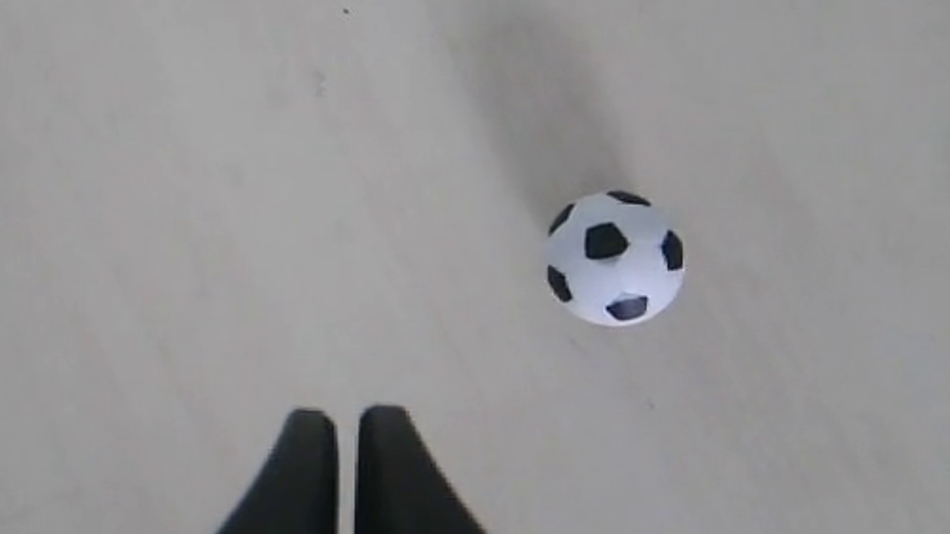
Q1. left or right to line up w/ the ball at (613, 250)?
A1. Right

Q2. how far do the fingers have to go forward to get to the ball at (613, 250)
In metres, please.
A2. 0.11 m

